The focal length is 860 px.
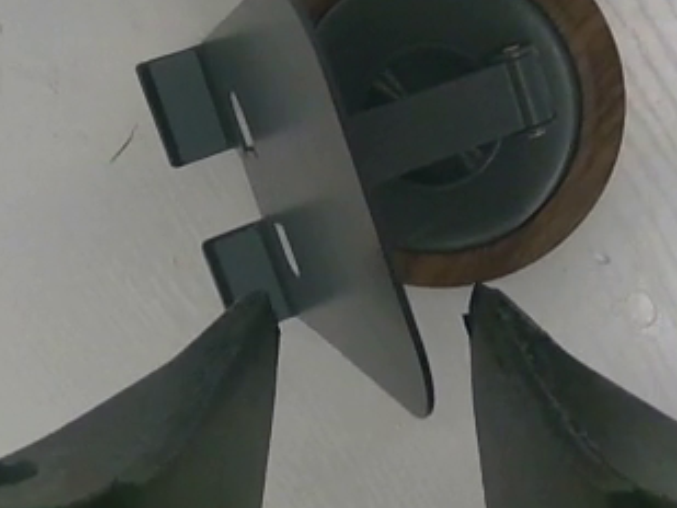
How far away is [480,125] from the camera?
0.188m

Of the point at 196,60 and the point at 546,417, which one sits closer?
the point at 546,417

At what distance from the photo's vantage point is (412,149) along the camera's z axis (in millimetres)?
186

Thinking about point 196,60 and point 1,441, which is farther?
point 1,441

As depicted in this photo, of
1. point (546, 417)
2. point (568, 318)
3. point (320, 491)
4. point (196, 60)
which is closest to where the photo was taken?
point (546, 417)

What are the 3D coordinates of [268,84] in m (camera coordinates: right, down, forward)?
(-0.012, -0.028, 0.142)

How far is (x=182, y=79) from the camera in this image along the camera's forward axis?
7.67 inches

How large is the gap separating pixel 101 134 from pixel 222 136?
0.182 feet

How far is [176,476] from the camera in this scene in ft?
0.266

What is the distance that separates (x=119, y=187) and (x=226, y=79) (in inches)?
2.94

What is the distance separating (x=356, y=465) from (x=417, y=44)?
0.405 feet

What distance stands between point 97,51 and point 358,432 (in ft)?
0.424

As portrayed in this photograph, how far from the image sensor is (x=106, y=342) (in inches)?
10.14

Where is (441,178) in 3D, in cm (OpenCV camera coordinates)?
(2.6, -1.9, 21.0)

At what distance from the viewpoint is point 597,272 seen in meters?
0.222

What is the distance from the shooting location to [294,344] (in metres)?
0.246

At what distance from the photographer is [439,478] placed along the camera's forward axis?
0.818ft

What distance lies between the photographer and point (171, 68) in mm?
194

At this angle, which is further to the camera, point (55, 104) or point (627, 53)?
point (55, 104)

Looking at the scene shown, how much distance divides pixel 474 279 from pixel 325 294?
70 mm

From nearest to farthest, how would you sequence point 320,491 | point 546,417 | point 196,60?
1. point 546,417
2. point 196,60
3. point 320,491

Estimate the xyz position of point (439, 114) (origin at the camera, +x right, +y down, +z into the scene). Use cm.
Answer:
(2.2, -3.1, 18.6)

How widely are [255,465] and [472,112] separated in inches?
3.73
